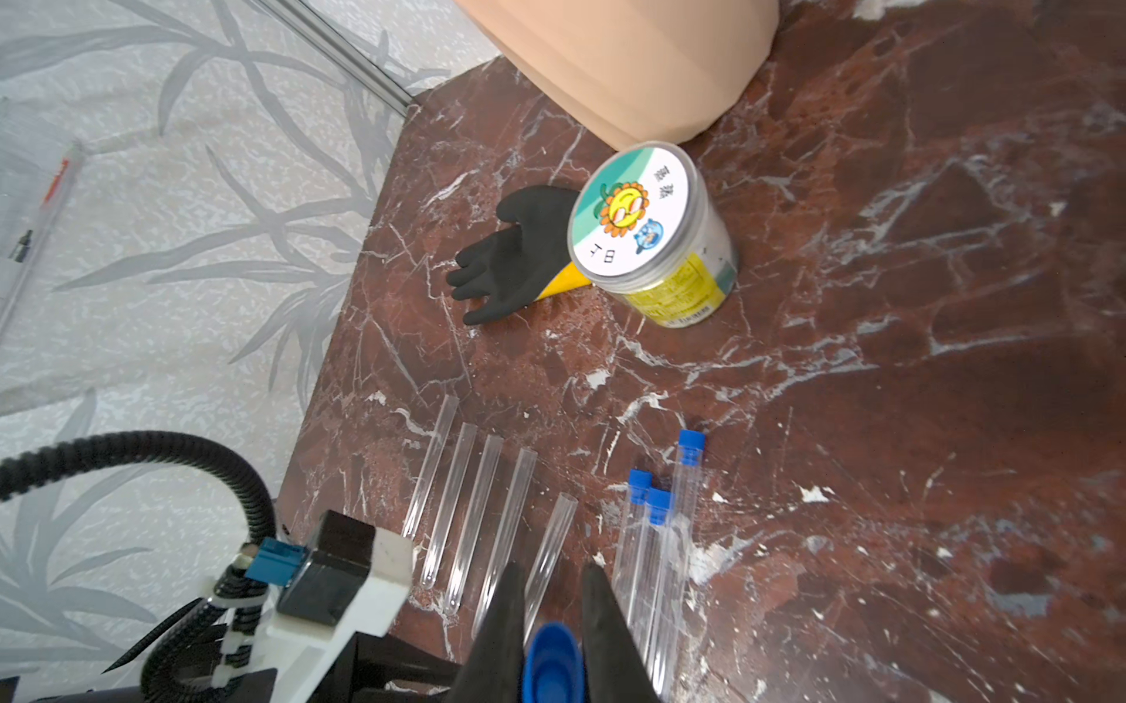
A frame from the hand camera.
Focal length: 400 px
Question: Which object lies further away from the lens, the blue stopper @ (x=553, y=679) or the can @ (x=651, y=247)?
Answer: can

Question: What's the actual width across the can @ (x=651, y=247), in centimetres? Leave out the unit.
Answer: 8.1

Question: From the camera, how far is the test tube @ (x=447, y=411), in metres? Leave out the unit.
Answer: 0.422

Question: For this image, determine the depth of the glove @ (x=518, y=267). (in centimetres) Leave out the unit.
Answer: 38.6

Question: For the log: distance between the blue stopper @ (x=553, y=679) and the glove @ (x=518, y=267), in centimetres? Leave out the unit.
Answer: 34.0

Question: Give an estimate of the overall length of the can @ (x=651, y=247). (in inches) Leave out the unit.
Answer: 4.5

